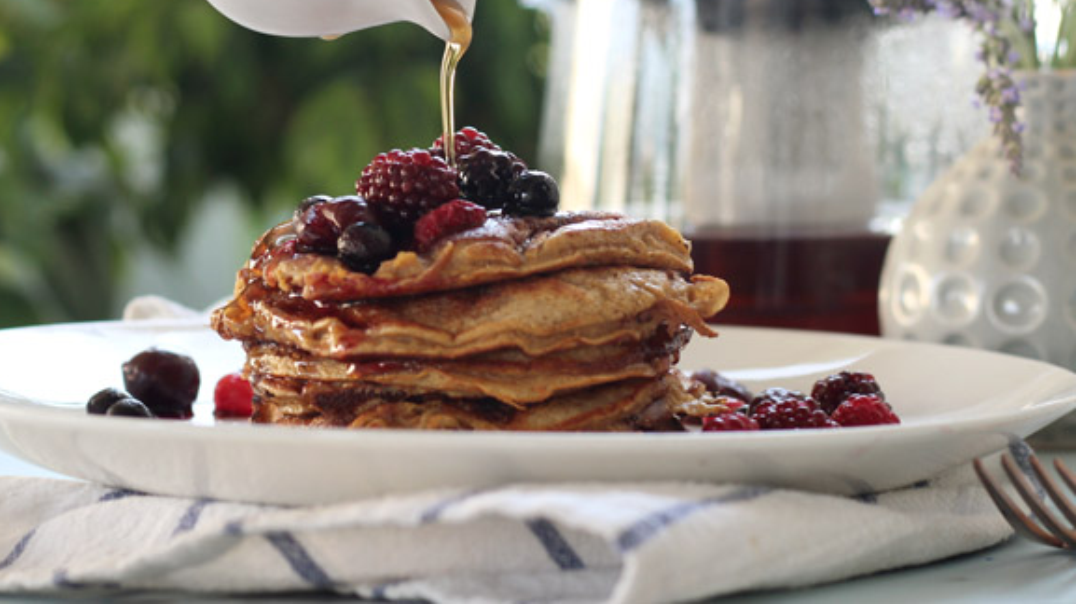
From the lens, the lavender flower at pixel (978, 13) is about 67.3 cm away.
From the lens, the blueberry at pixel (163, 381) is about 64.6 cm away.
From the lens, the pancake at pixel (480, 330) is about 57.9 cm away.
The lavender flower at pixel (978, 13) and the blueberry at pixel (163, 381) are 22.7 cm apart.
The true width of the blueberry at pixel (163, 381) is 1.9 cm.
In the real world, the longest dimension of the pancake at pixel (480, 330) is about 11.3 cm.
